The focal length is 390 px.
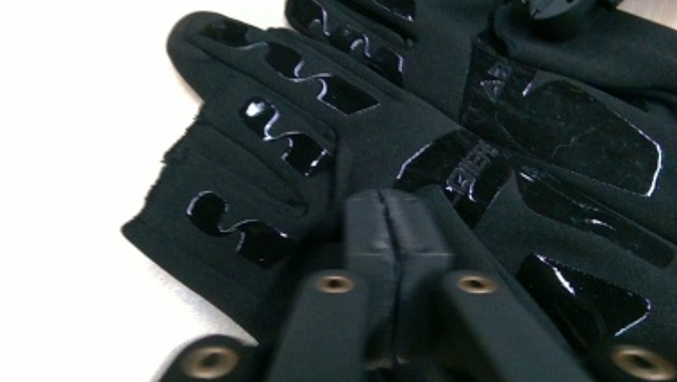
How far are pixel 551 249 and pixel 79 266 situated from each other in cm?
13.4

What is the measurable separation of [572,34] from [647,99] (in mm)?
39

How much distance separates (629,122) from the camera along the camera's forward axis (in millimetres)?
125

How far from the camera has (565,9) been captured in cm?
13.0

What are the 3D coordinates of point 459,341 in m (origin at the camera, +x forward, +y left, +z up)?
(0.063, -0.020, -0.025)

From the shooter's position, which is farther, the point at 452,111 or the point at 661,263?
the point at 452,111

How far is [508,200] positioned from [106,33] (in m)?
0.160

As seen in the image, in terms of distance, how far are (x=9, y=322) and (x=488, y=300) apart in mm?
129

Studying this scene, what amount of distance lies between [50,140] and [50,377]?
77 mm

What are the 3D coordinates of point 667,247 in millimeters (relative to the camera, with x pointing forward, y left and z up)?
(97, -85, -14)

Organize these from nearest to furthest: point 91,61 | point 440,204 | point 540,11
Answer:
point 440,204 → point 540,11 → point 91,61

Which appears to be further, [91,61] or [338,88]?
[91,61]

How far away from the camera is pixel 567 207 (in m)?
0.104

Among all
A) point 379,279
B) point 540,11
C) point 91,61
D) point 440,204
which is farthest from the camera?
point 91,61

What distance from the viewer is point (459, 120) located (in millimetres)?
128

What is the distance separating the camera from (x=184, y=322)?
104 mm

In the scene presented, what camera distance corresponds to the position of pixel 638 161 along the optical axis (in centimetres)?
11.7

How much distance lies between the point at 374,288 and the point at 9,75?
15.5 cm

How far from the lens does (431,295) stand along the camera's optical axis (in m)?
0.078

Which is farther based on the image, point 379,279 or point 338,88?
point 338,88

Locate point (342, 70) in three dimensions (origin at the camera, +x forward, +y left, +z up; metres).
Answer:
(0.135, -0.001, 0.042)

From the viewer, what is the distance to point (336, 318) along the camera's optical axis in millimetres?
63

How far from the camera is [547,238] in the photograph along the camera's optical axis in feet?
0.318
